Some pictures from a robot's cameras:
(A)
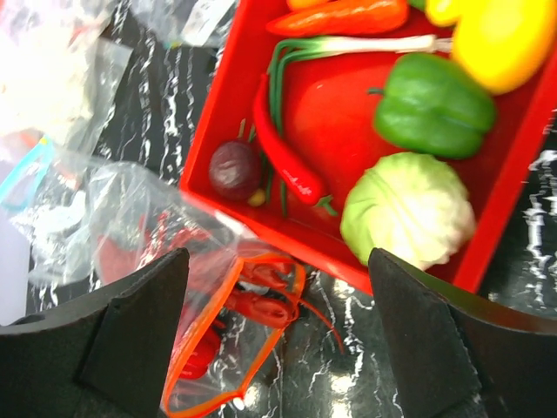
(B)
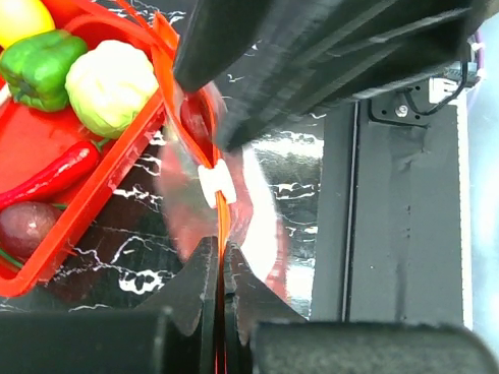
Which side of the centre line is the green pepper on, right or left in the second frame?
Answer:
left
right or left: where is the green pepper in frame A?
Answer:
right
